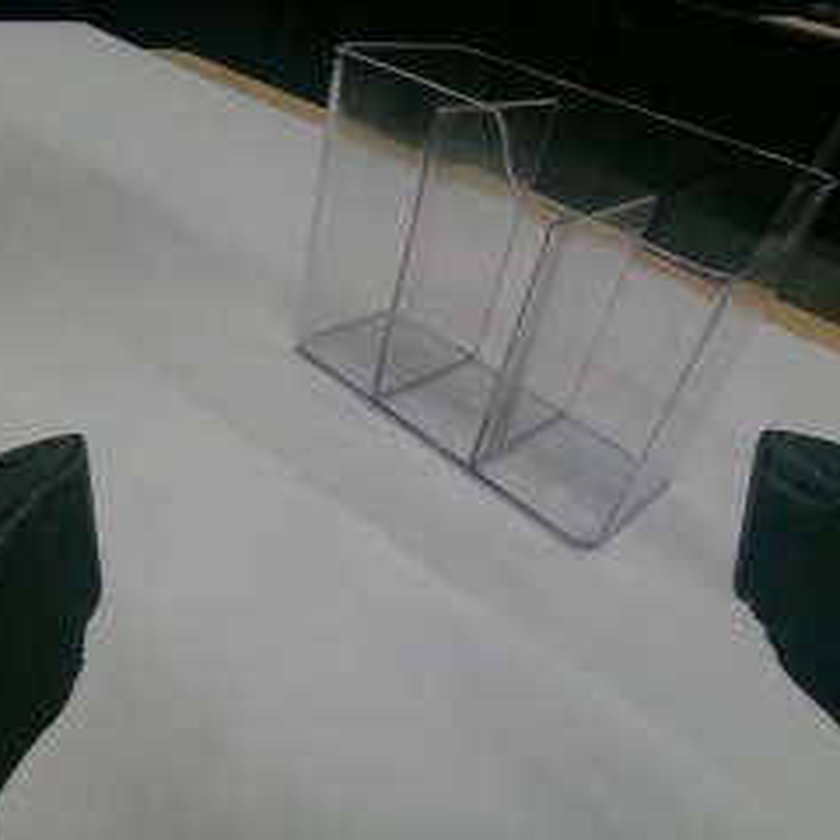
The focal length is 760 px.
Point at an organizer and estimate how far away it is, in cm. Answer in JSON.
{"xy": [558, 236], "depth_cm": 18.3}
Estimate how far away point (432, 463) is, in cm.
23.6
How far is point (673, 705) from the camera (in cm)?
17.8
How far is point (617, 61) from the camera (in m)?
1.586
